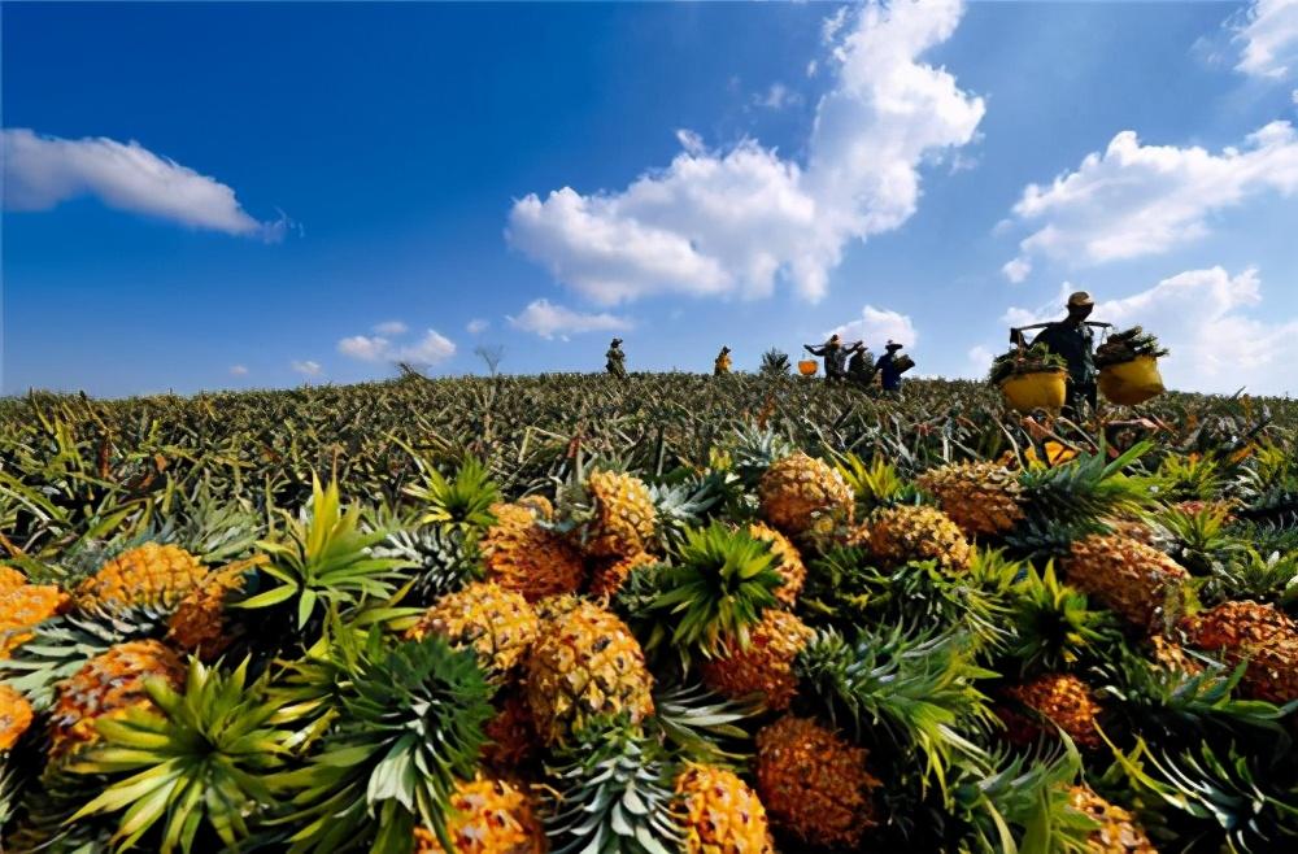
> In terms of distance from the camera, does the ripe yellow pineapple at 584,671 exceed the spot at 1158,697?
no
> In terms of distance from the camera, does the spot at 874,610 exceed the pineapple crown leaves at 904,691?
yes
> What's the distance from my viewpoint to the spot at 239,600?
76.1 cm
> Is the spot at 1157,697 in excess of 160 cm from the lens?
no
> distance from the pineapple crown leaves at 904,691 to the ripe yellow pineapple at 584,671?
32.6 cm
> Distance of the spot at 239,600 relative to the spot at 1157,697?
105.4 cm
